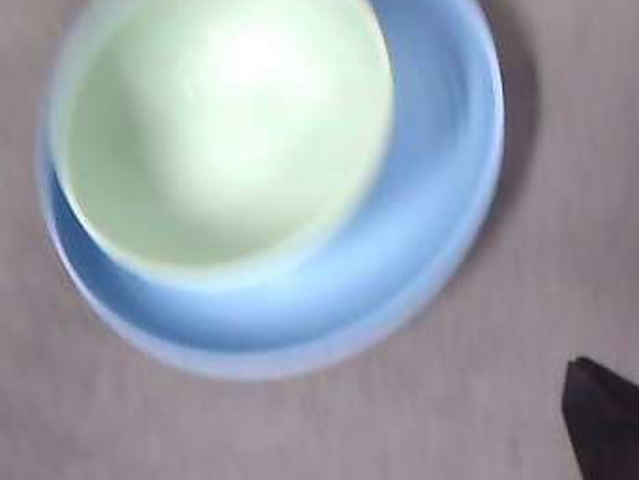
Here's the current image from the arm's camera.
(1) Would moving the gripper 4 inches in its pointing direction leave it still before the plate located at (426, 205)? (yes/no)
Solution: yes
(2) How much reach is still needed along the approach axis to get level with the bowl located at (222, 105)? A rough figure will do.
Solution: 25 centimeters
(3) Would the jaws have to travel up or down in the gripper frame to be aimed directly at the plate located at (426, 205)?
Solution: down
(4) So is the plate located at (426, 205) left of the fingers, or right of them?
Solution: right
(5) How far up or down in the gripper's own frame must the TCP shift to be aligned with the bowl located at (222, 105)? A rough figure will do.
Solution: down: 3 centimeters
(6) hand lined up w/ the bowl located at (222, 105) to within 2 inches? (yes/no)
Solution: yes
